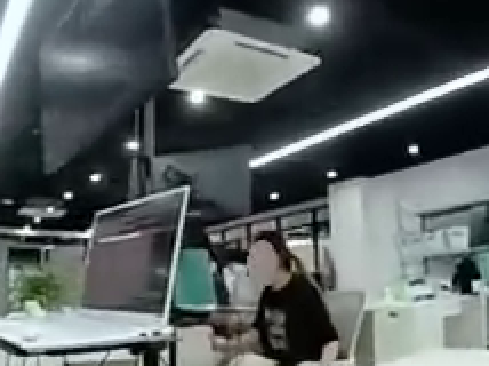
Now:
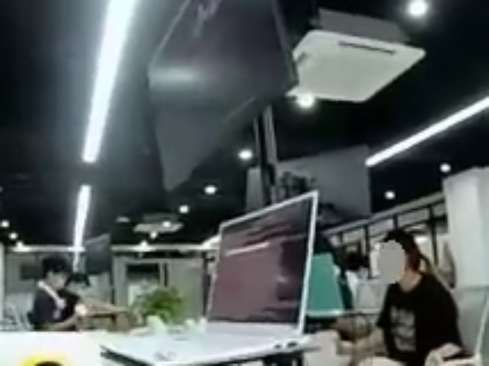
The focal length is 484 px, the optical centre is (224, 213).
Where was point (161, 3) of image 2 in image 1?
out of view
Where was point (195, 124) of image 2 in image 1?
[81, 111]
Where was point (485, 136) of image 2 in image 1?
[374, 147]
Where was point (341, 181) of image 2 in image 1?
[222, 179]
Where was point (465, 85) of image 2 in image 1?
[358, 96]
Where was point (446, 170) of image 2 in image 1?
[332, 176]
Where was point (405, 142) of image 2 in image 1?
[291, 147]
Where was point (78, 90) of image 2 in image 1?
out of view
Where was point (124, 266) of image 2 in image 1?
[6, 249]
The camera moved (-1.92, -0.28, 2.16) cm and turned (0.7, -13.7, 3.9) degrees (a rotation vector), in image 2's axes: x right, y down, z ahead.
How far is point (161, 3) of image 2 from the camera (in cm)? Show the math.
Match in image 1: out of view, so can't triangulate
Estimated depth ≈ 308.0 cm
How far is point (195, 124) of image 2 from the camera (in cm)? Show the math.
Match in image 1: (81, 111)
Lens distortion: too large to triangulate
Estimated depth ≈ 100.2 cm
